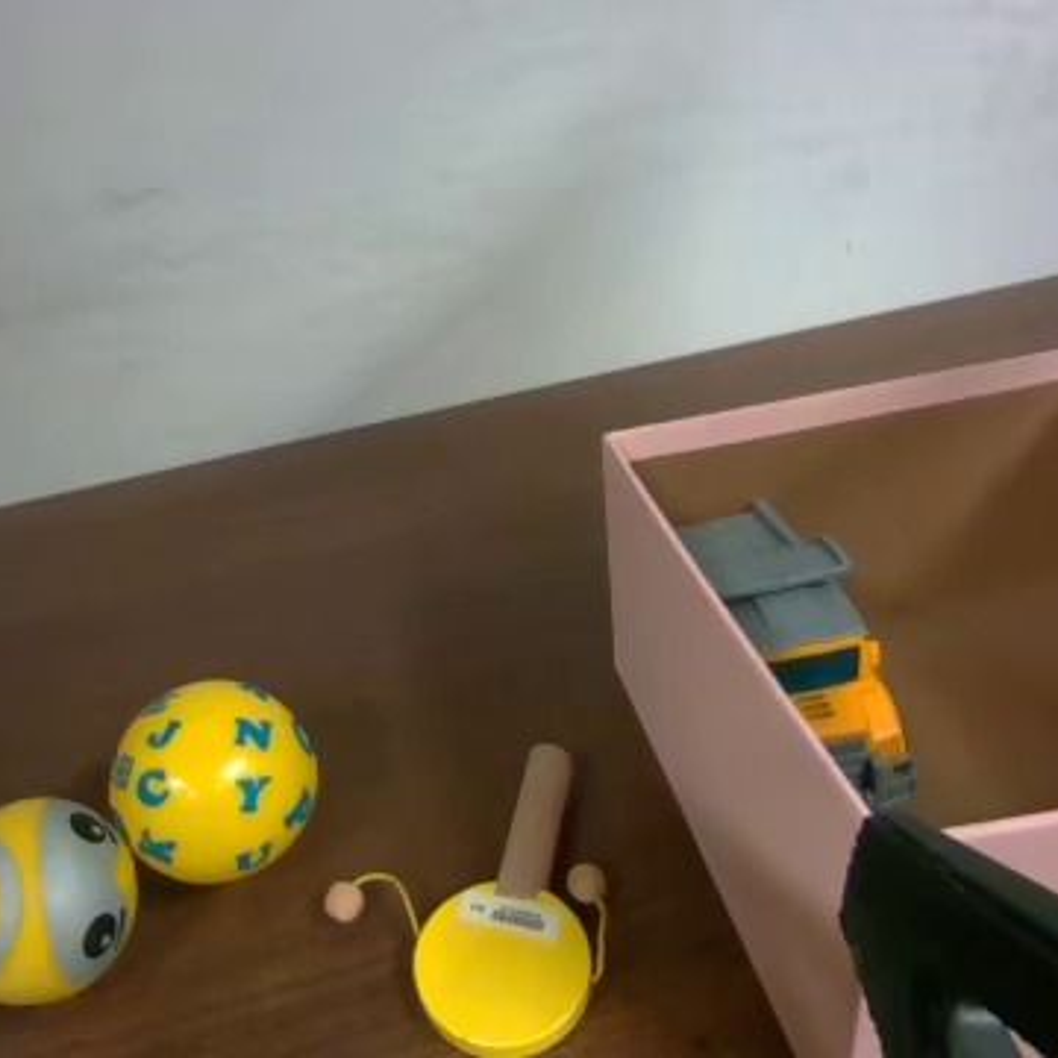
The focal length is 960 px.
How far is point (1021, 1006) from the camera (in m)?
0.070
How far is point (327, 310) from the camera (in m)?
0.583
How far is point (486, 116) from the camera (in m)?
0.549
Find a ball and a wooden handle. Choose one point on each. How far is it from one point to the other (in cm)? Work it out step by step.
Ball: at (213, 765), depth ≈ 28.1 cm
Wooden handle: at (548, 774), depth ≈ 31.4 cm
Gap in the image plane ≈ 10.4 cm
Depth gap = 31.4 − 28.1 = 3.3 cm
Distance = √(gap in the image plane² + depth gap²) = √(10.4² + 3.3²) = 10.9 cm
